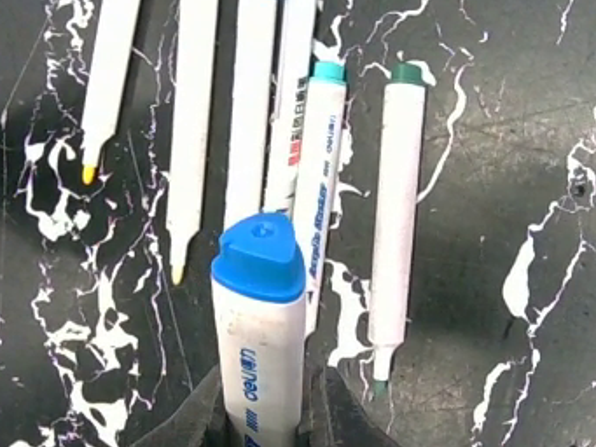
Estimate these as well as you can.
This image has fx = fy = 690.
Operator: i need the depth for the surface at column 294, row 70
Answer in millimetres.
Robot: 237 millimetres
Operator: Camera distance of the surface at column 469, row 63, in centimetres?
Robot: 23 centimetres
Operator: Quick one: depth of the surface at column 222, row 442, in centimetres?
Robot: 10 centimetres
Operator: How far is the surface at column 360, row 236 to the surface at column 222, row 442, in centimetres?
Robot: 15 centimetres
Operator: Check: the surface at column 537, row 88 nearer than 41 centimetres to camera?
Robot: yes
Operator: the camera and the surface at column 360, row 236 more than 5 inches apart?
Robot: yes
